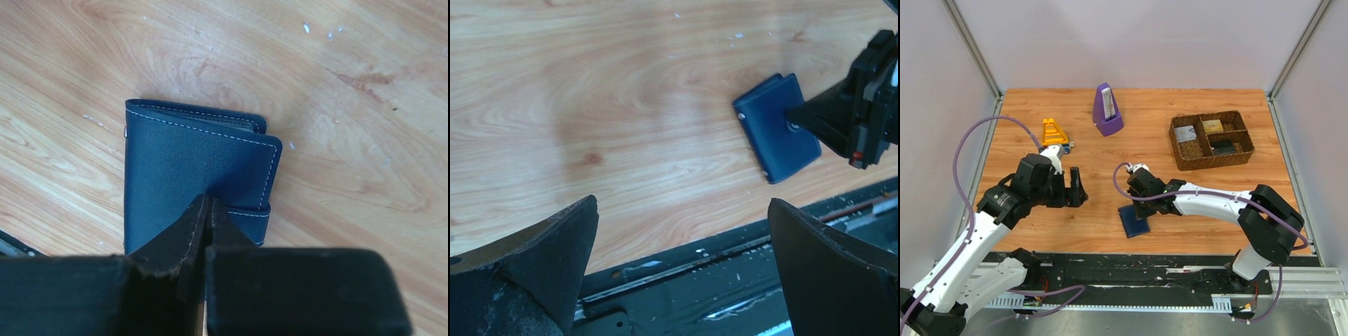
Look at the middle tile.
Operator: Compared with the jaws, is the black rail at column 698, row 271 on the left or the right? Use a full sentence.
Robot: The lateral correction needed for the black rail at column 698, row 271 is to the right.
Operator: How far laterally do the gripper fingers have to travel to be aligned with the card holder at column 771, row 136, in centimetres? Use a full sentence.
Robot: To be in line with the card holder at column 771, row 136, the fingertips should slide 9.6 centimetres right.
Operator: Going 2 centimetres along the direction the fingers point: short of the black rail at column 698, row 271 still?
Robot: Yes.
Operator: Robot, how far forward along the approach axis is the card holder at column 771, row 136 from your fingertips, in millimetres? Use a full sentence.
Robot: Along the gripper's pointing direction, the card holder at column 771, row 136 lies ahead of the fingertips by 161 millimetres.
